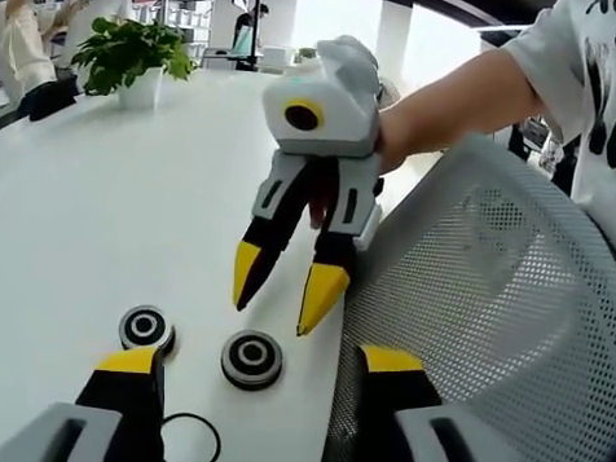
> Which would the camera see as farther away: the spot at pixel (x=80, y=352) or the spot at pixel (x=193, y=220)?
the spot at pixel (x=193, y=220)
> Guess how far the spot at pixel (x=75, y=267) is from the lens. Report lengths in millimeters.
roughly 198 mm
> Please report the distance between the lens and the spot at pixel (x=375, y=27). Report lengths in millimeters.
roughly 3841 mm
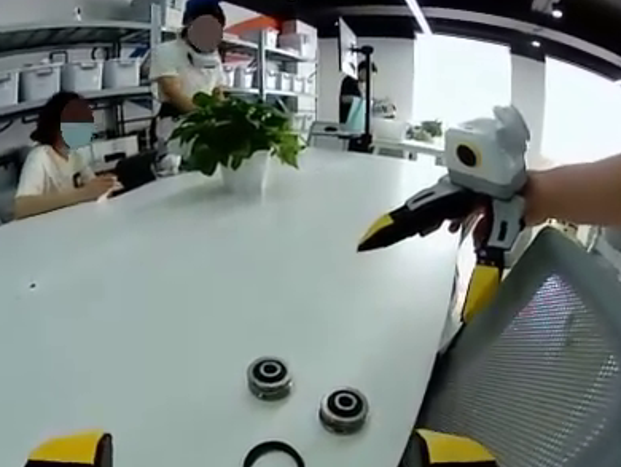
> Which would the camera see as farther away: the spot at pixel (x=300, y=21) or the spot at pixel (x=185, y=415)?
the spot at pixel (x=300, y=21)
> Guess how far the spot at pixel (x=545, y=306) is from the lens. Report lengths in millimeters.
roughly 241 mm
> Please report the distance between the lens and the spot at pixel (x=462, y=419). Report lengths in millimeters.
roughly 238 mm
